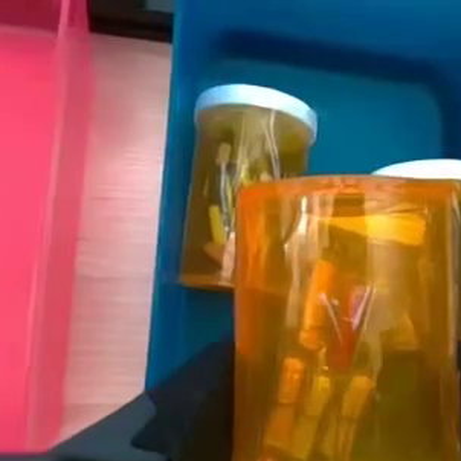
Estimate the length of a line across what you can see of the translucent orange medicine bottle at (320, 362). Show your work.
True size ≈ 3.7 cm
Endpoints: (235, 362), (455, 362)
Apparent size = 455 - 235 = 220 px
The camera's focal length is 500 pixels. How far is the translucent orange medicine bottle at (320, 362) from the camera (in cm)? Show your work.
Distance = focal length · true size / apparent size = 500 · 3.7 / 220 = 8.4 cm
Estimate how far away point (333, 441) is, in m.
0.078
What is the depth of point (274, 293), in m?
0.081
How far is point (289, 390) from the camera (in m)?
0.078
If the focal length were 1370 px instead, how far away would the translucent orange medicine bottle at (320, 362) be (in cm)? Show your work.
Distance = focal length · true size / apparent size = 1370 · 3.7 / 220 = 23.0 cm
